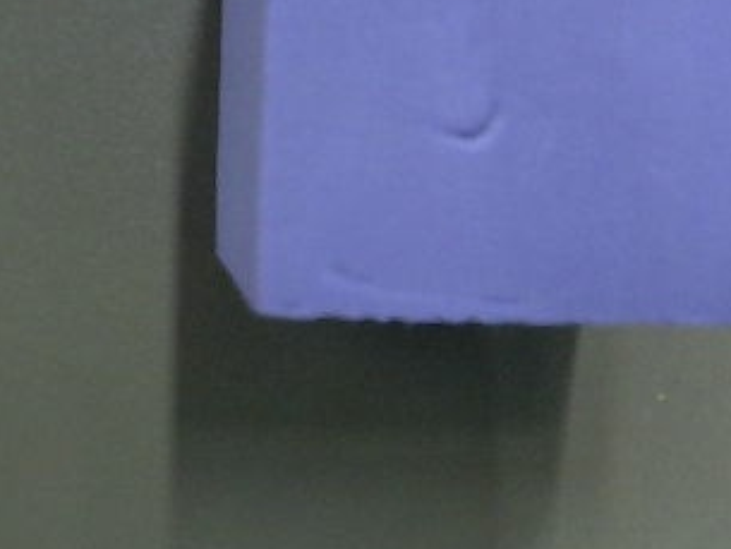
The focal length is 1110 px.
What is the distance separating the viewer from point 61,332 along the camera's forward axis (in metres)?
0.165

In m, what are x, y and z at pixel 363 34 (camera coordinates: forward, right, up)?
(0.110, 0.000, 0.024)

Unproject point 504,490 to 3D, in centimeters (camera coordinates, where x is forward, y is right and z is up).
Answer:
(18.3, 2.2, -3.5)

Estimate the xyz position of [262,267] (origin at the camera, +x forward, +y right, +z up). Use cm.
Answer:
(11.0, -1.0, 0.1)

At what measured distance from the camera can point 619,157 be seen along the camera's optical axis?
11.6 cm

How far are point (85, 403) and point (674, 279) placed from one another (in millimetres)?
91

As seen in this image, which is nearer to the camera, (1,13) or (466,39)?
(466,39)

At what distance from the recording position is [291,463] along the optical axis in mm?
175

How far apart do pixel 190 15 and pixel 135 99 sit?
0.59 inches

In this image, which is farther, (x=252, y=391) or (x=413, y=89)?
(x=252, y=391)

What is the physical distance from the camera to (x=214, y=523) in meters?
0.174

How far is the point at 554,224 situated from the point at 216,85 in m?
0.069

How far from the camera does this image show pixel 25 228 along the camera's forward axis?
162 mm

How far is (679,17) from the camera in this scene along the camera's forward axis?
11.6cm

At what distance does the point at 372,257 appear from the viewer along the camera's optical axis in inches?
4.42

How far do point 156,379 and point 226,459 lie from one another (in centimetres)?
1.7

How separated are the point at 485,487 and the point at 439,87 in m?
0.089

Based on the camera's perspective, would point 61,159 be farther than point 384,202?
Yes

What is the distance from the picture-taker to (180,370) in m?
0.170

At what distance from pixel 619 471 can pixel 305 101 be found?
0.339 feet

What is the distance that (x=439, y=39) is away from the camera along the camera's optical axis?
0.112 m
